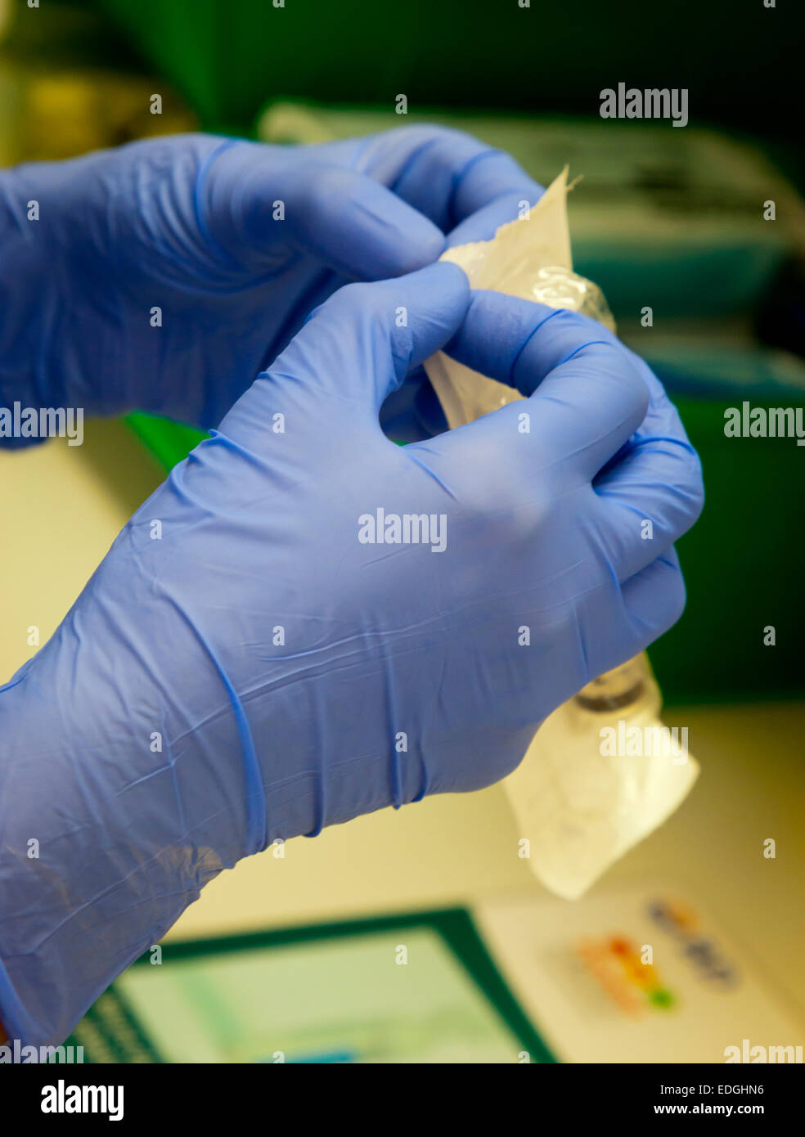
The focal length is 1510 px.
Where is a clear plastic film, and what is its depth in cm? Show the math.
Location: (618, 710)
Edge pixels: (516, 221), (607, 863)
Apparent size = sqrt((607 - 516)^2 + (863 - 221)^2) = 648 px
True size: about 17.0 cm
Distance = focal length * true size / apparent size = 1510 * 17.0 / 648 = 39.6 cm
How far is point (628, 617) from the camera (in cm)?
36.4
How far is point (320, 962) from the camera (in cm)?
52.1
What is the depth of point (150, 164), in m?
0.431
